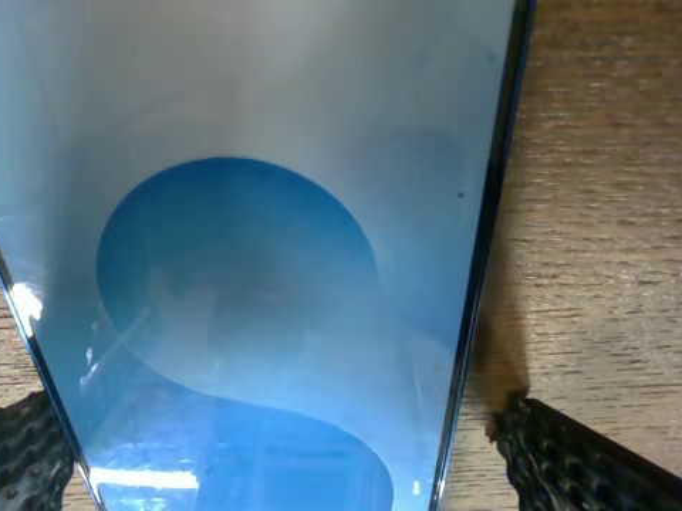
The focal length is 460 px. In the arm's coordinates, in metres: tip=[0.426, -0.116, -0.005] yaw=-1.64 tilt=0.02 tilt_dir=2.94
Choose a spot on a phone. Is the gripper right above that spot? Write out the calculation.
Phone: at (228, 156)
Where the gripper would land: (294, 419)
Gap right in the picture ≈ -0.009 m
Gap up in the picture ≈ 0.057 m
Picture right, in the arm's axes = (cos(yaw), sin(yaw)) = (cos(-1.64), sin(-1.64)) = (-0.069, -0.998)
Picture up, in the arm's axes = (-sin(yaw), cos(yaw)) = (0.998, -0.069)
Move = gap right × picture right + gap up × picture up = -0.009 × (-0.069, -0.998) + 0.057 × (0.998, -0.069) = (0.058, 0.005) m
New position = tip + move = (0.426, -0.116) + (0.058, 0.005) = (0.484, -0.111) m
Length of the move = √(0.058² + 0.005²) = 0.058 m
Lined up (within 0.02 m)? 0.058 ≥ 0.02, so no
